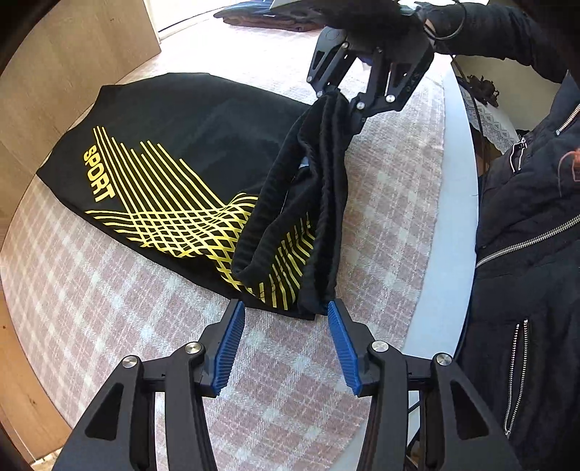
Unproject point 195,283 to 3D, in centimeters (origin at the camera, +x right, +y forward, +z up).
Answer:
(-6.5, 14.8, -2.6)

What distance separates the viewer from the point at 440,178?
0.21 m

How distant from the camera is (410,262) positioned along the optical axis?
6.83 inches

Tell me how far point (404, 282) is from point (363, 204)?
0.07 m

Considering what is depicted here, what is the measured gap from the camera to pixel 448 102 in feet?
0.92

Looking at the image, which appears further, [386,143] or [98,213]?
[386,143]

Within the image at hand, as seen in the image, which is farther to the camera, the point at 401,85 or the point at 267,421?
the point at 267,421

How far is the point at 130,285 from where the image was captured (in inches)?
5.66

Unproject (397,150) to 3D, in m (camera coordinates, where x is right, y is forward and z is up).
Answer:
(0.123, 0.212, 0.108)

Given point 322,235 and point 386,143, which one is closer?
point 322,235

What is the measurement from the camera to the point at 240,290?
5.74 inches

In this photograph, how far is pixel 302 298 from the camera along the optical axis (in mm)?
144

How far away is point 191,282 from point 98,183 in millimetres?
148

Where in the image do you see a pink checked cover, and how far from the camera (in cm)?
[108,290], 14.0 cm

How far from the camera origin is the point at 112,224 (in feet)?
0.49

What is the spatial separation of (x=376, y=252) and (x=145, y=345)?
19.6 centimetres

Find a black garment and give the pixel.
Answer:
(181, 126)

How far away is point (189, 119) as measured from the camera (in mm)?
182

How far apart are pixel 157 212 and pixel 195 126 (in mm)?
92
